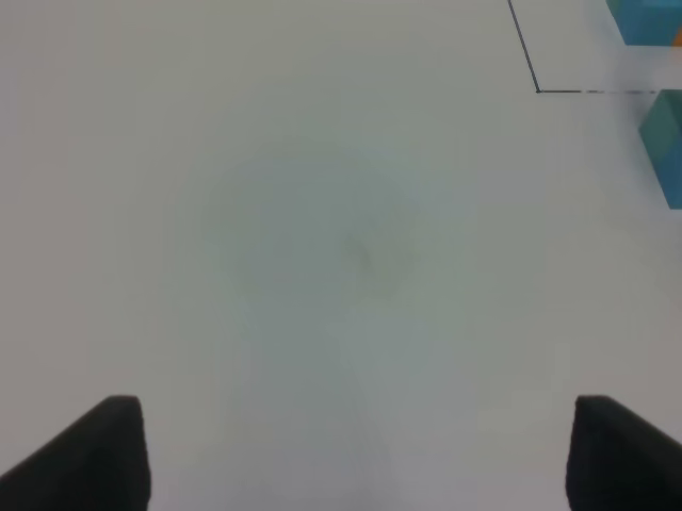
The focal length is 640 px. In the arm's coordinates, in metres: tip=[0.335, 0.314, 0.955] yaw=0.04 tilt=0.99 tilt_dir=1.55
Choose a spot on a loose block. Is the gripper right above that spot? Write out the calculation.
Loose block: pixel (665, 145)
Spot straight below the gripper: below the picture
Offset right in the picture ≈ 0.253 m
Offset up in the picture ≈ 0.287 m
Picture right, in the arm's axes = (cos(yaw), sin(yaw)) = (cos(0.04), sin(0.04)) = (0.999, 0.040)
Picture up, in the arm's axes = (-sin(yaw), cos(yaw)) = (-0.040, 0.999)
Move = offset right · picture right + offset up · picture up = 0.253 · (0.999, 0.040) + 0.287 · (-0.040, 0.999) = (0.241, 0.297) m
Goal = tip + move = (0.335, 0.314) + (0.241, 0.297) = (0.576, 0.611) m
Distance to move = √(0.241² + 0.297²) = 0.382 m
Lined up (within 0.02 m)? 0.382 ≥ 0.02, so no
